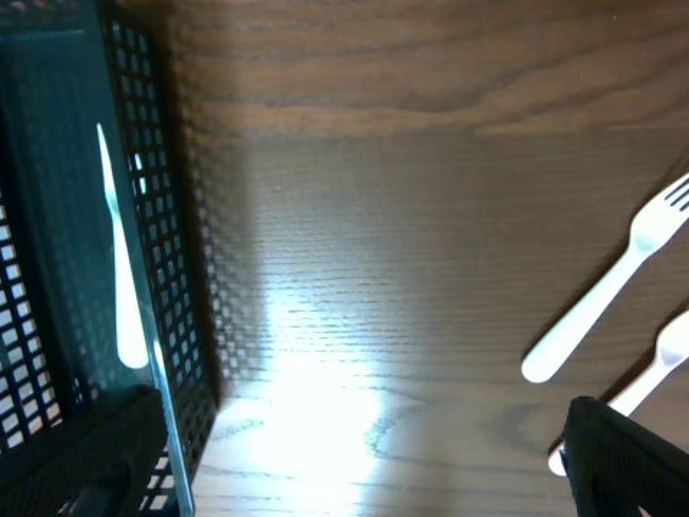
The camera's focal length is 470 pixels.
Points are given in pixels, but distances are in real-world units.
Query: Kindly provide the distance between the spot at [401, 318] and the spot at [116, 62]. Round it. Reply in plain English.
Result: Approximately 0.21 meters.
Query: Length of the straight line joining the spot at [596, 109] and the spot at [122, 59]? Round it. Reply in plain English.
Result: Approximately 0.25 meters.
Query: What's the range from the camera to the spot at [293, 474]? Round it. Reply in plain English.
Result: About 0.35 meters from the camera.
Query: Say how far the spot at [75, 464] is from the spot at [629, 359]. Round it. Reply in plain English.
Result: I get 0.33 meters.
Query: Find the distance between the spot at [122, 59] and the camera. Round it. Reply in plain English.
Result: Looks like 0.22 meters.
